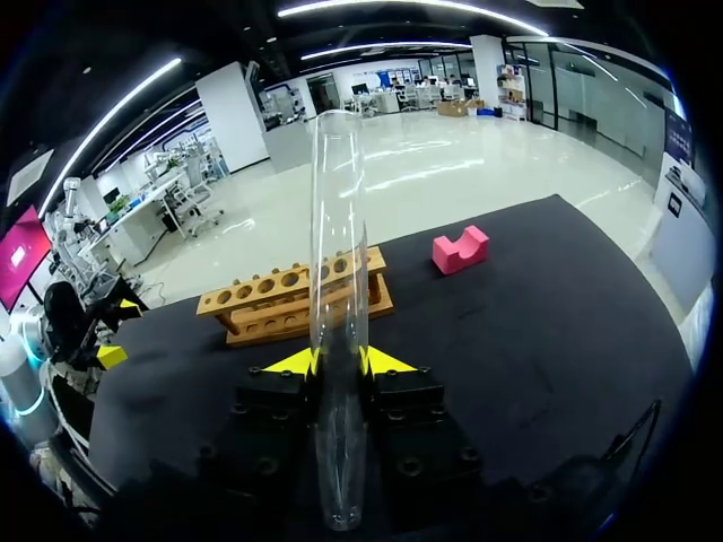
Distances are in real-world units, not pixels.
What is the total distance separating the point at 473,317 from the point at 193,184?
335.1cm

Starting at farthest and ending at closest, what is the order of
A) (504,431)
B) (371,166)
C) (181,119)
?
1. (181,119)
2. (371,166)
3. (504,431)

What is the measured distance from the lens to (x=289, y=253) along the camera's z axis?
184.9cm

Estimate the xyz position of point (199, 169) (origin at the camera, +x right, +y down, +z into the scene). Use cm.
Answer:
(-195.4, -123.5, 255.1)

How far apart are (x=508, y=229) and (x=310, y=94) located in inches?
260.76

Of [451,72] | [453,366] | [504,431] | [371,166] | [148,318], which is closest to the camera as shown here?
[504,431]

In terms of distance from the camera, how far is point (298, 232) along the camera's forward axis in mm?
2070

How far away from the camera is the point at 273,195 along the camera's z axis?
2.875 metres

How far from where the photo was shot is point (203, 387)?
0.837 ft

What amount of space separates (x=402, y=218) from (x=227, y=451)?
1.961 metres

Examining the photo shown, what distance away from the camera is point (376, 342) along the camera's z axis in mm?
270

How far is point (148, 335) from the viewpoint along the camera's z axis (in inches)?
13.78

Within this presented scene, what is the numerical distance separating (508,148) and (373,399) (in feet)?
13.470

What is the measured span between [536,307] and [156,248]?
4.018 metres

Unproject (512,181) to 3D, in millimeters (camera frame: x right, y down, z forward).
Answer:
(1794, -891, 2032)

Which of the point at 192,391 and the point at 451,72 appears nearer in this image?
the point at 192,391

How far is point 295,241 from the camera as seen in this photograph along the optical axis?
1.971 m

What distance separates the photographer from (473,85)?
4.396m

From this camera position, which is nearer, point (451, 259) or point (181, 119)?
point (451, 259)

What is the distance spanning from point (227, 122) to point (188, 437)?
5209mm

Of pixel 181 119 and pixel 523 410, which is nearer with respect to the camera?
pixel 523 410

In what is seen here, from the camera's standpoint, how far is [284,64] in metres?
4.244

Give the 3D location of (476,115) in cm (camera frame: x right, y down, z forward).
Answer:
(324.3, -371.2, 451.6)
